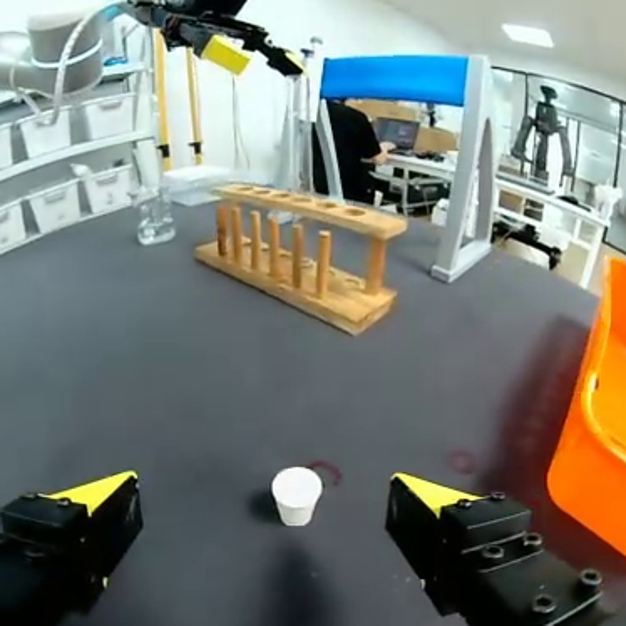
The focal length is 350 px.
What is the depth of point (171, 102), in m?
1.948
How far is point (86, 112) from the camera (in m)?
1.353
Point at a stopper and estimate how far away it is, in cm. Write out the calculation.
Position in the image: (297, 496)
Opposite edges: (271, 497), (320, 497)
Span in pixels = 320 - 271 = 49 px
Real span: about 2.1 cm
Distance from the camera = focal length * real span / span in pixels = 350 * 2.1 / 49 = 15.0 cm
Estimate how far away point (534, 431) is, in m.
0.184
